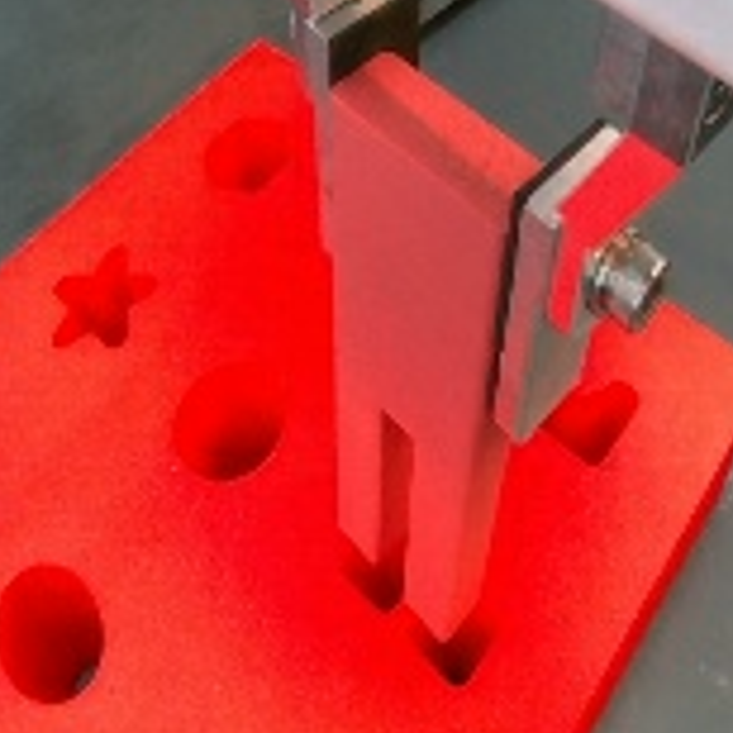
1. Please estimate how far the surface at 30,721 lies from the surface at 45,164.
19.0 cm
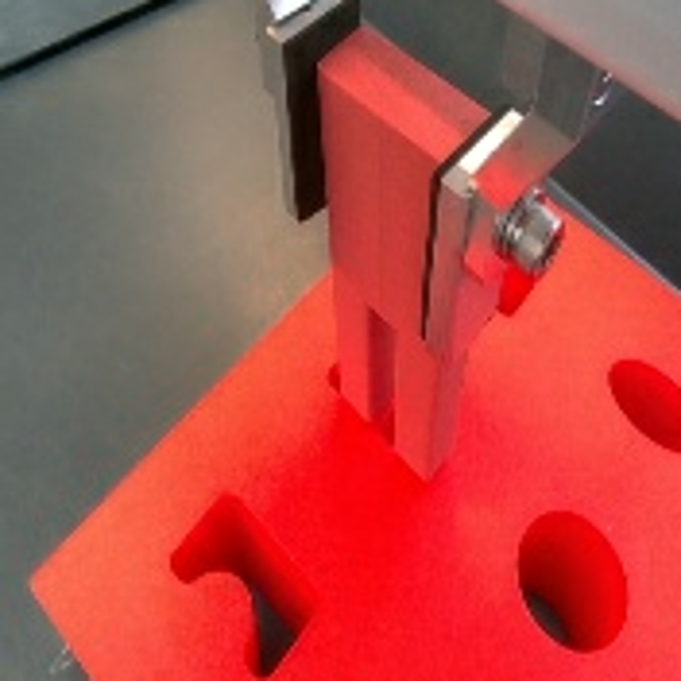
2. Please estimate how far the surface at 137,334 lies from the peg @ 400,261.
18.2 cm
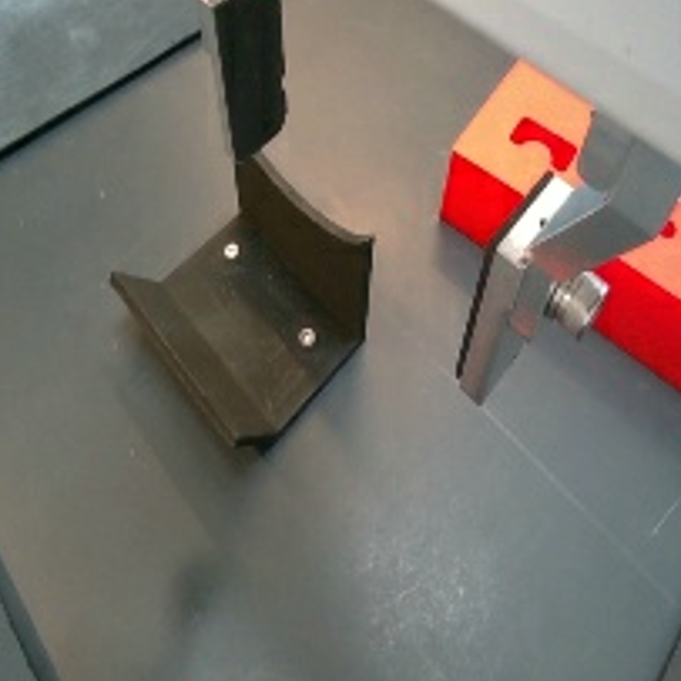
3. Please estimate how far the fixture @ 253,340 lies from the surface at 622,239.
26.3 cm
